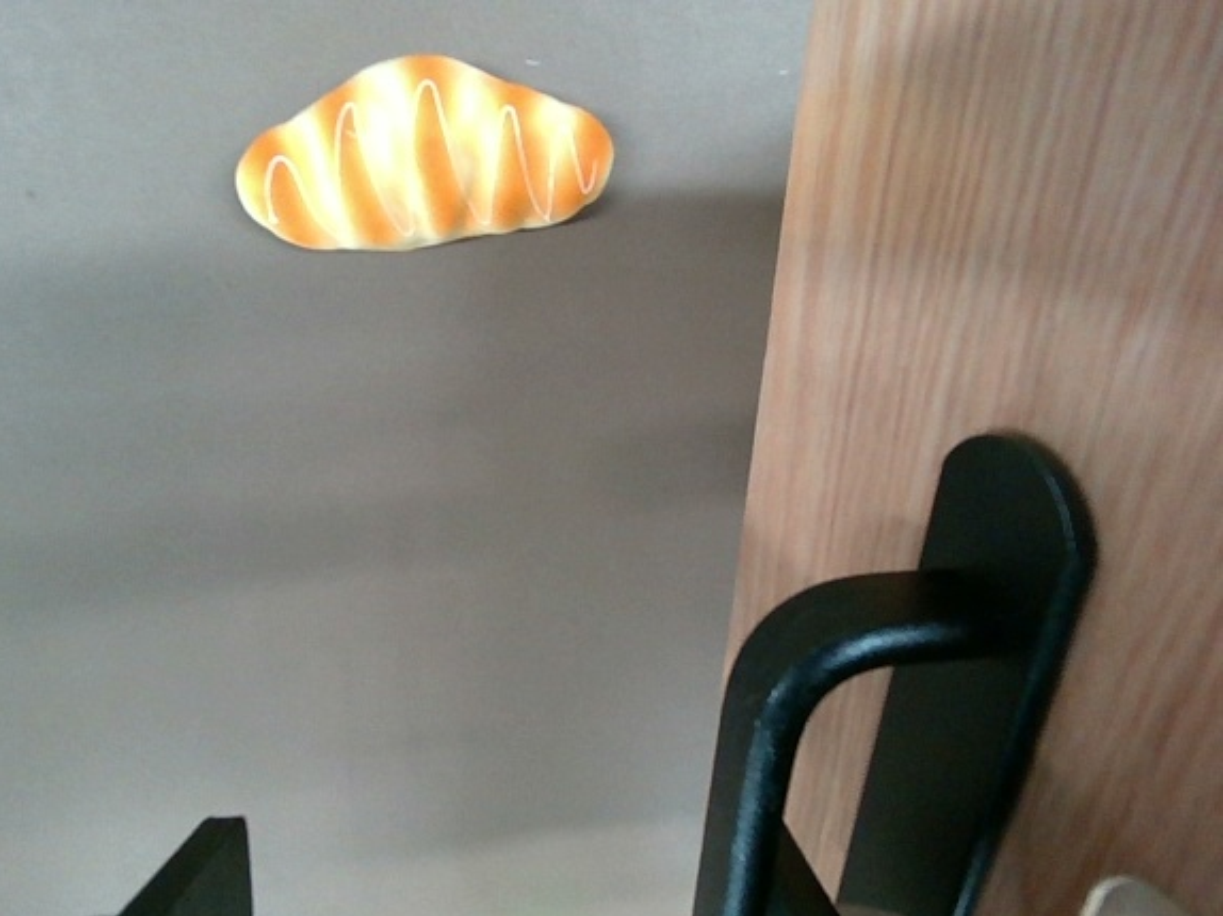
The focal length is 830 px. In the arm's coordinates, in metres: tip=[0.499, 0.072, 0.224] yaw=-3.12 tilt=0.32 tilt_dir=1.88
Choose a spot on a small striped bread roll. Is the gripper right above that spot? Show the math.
Small striped bread roll: at (429, 150)
Spot straight below the gripper: (466, 413)
Error right in the picture ≈ -0.008 m
Error up in the picture ≈ 0.107 m
Picture right, in the arm's axes = (cos(yaw), sin(yaw)) = (cos(-3.12), sin(-3.12)) = (-1.000, -0.022)
Picture up, in the arm's axes = (-sin(yaw), cos(yaw)) = (0.022, -1.000)
Move = error right * picture right + error up * picture up = -0.008 * (-1.000, -0.022) + 0.107 * (0.022, -1.000) = (0.010, -0.107) m
Target = tip + move = (0.499, 0.072) + (0.010, -0.107) = (0.509, -0.035) m
Distance to move = sqrt(0.010^2 + (-0.107)^2) = 0.107 m
Lined up (within 0.02 m)? 0.107 >= 0.02, so no
